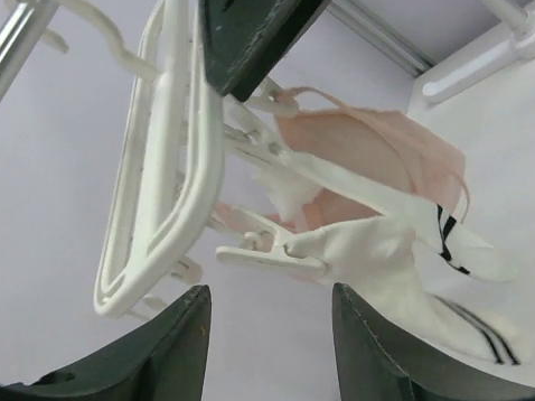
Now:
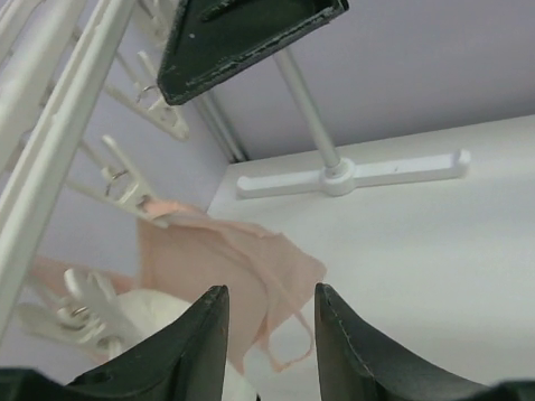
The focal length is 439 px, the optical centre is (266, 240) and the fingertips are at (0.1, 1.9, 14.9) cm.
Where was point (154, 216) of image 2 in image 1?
[281, 107]
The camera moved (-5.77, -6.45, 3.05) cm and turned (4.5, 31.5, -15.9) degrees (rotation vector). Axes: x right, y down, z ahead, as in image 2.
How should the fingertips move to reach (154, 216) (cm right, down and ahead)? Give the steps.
Match in image 1: (281, 107)
Lens distortion: small
With the camera's turn undone = (281, 107) rotated by (-4.5, -31.5, 15.9) degrees = (61, 105)
Parallax in y = 105 - 216 = -111 px
Pixels from centre = 105 - 240 = -135 px
Depth = (focal length · move down - pixels from centre · move ahead) / parallax = (439 · (-6.45) - (-135) · 3.05) / (-111) = (-2831.55 - (-411.75)) / (-111) = -2419.8 / (-111) = 21.8 cm
Right of the camera = (x - centre x) · depth / focal length = (154 - 266) · 21.8 / 439 = -5.6 cm
Down from the camera = (y - centre y) · depth / focal length = (216 - 240) · 21.8 / 439 = -1.2 cm
From the fingertips = (right, down, depth) - fingertips = (-5.6, -1.2, 21.8) - (0.1, 1.9, 14.9) = (-5.7, -3.1, 6.9) cm
Would closing now pinch that exact spot? no
